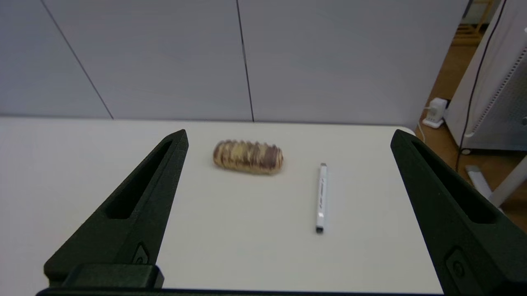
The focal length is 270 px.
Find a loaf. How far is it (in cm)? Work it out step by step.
Position in the image: (248, 156)
Opposite edges: (213, 152), (282, 161)
Span in the image = sqrt((282 - 213)^2 + (161 - 152)^2) = 70 px
True span ≈ 15.2 cm
Distance = focal length * true span / span in the image = 270 * 15.2 / 70 = 58.6 cm
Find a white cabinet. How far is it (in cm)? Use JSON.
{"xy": [494, 82], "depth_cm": 127.4}
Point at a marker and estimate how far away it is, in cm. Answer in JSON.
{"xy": [320, 197], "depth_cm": 52.1}
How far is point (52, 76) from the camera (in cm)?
68.8
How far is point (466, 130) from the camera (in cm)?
148.1
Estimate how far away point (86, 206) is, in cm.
54.8
